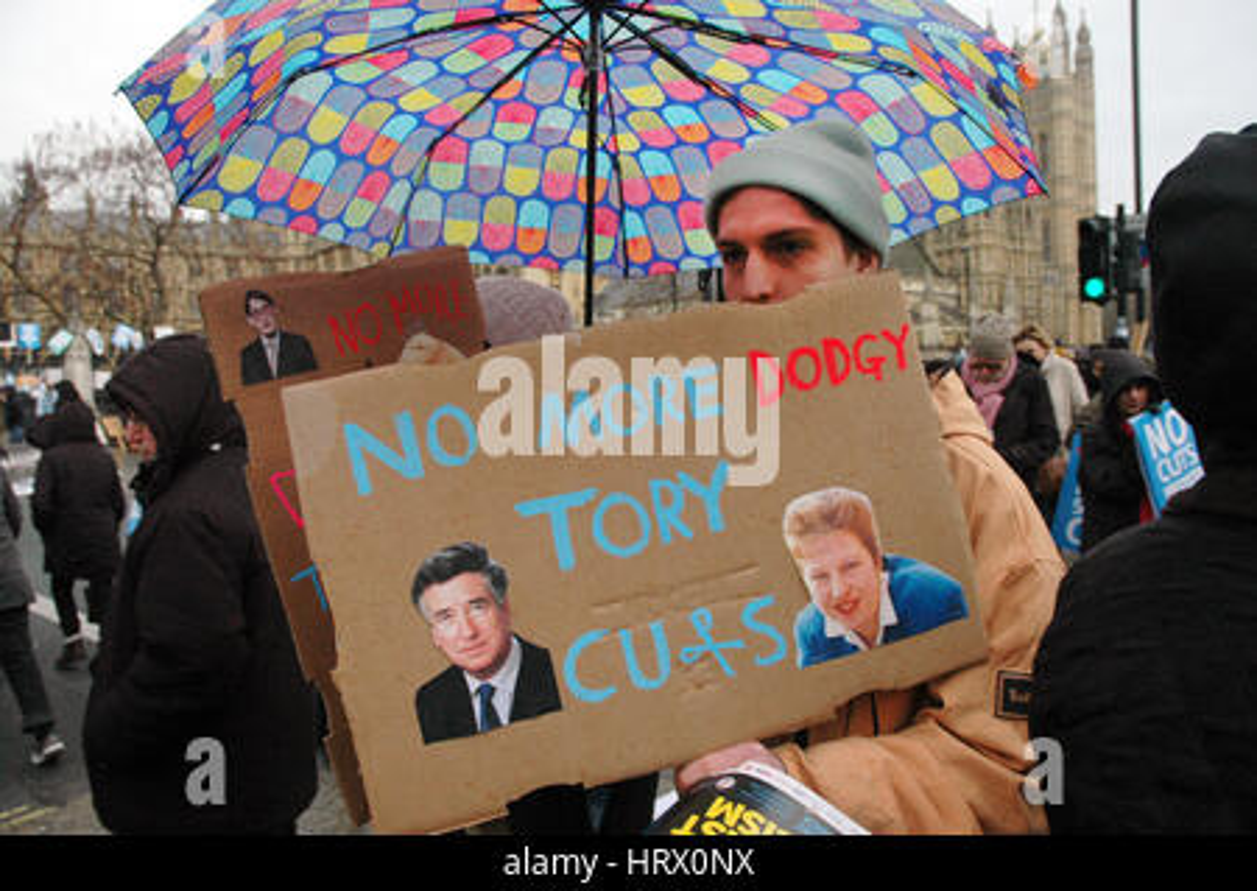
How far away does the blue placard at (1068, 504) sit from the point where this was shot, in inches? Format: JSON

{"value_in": 191.3}

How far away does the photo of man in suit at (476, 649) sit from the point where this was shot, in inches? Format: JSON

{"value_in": 56.6}

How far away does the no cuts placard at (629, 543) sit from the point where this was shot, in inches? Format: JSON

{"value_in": 58.4}

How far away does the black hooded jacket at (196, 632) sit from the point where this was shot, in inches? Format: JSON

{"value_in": 94.1}

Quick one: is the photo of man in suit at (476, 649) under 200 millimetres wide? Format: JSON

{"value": true}

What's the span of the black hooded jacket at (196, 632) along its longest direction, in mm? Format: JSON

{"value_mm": 939}

